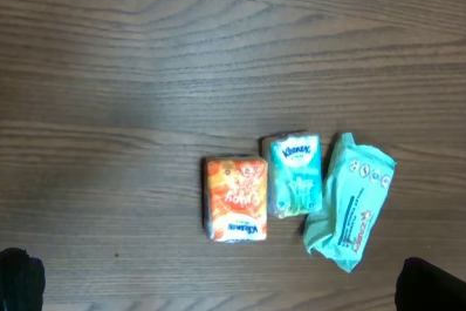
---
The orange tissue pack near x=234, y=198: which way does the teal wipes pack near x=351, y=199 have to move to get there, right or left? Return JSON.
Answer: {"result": "left"}
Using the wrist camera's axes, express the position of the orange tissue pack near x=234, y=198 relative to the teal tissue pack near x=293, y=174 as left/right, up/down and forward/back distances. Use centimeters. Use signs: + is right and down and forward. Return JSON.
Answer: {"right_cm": -5.3, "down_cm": 2.0, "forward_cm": -1.1}
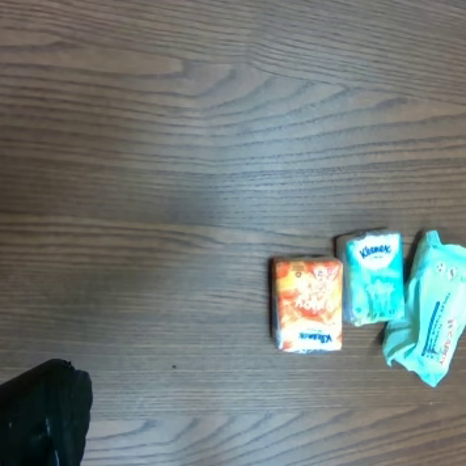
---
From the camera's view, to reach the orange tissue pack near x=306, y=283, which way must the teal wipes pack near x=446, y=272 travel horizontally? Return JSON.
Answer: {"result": "left"}
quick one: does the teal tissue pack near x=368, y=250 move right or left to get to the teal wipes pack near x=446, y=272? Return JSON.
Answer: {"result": "right"}
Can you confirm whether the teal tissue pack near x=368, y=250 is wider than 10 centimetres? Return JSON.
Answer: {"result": false}
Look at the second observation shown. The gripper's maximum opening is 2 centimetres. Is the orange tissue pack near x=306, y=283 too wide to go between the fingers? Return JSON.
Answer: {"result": true}
